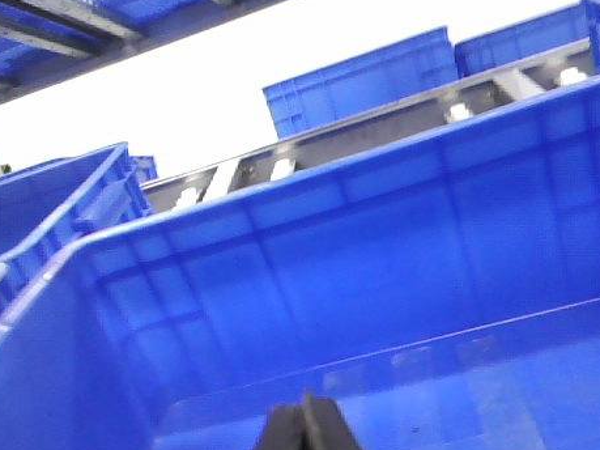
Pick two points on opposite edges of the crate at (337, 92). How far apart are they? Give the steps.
Actual size ≈ 37.3 cm
Opposite edges: (272, 114), (453, 52)
Size in pixels = √((453 − 272)² + (114 − 52)²) = 191 px
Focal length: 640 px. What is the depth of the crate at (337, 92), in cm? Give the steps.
Distance = focal length × actual size / size in pixels = 640 × 37.3 / 191 = 125.0 cm
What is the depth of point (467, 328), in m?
0.475
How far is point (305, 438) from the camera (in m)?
0.098
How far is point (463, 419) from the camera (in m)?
0.405
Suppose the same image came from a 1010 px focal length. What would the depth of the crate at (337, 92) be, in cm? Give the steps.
Distance = focal length × actual size / size in pixels = 1010 × 37.3 / 191 = 197.2 cm
